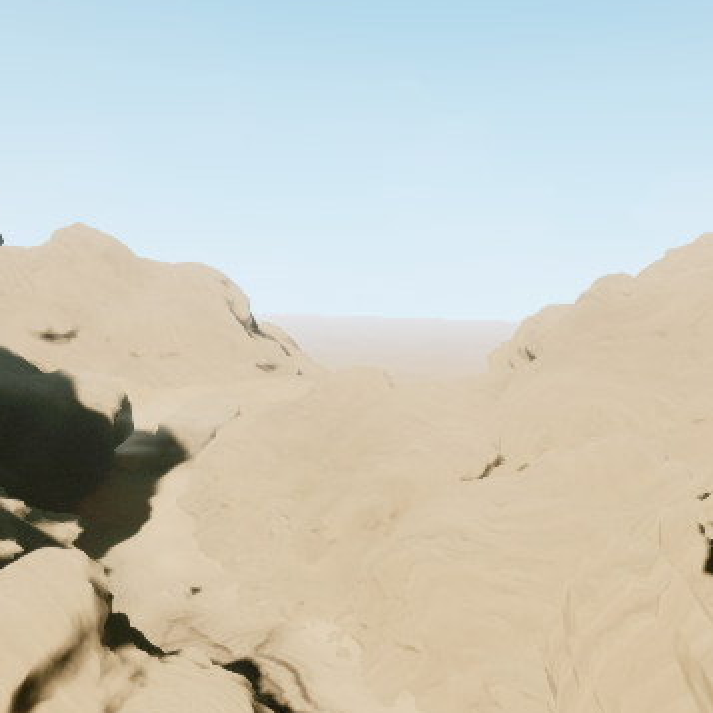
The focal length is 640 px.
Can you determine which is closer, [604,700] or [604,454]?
[604,700]

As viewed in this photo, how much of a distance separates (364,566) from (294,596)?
833 centimetres

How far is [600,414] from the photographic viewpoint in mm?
42173

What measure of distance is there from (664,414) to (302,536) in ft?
89.7

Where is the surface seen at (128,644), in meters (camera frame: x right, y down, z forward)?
(-10.21, 13.16, 28.50)

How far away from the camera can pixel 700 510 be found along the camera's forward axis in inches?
586

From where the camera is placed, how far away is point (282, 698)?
35.8 metres

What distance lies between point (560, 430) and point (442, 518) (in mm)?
11918

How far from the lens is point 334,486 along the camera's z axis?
46341 mm

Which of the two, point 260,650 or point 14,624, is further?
point 260,650

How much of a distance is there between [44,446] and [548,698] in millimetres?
54506

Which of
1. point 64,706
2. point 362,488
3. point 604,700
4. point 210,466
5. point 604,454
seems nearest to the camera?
point 604,700

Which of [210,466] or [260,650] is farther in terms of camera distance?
[210,466]

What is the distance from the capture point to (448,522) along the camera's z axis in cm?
3622

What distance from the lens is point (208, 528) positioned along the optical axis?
5699cm

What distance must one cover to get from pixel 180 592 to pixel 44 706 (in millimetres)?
24371

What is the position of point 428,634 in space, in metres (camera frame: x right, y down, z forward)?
(3.94, 15.21, 32.87)

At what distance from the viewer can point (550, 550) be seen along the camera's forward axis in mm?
32958

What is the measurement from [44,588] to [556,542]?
24.8m

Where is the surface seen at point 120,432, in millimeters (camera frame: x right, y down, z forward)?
(-26213, 9160, 74335)

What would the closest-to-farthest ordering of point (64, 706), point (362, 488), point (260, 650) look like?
point (64, 706), point (260, 650), point (362, 488)

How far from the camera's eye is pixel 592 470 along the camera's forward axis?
35790 millimetres

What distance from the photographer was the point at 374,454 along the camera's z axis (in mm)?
46898
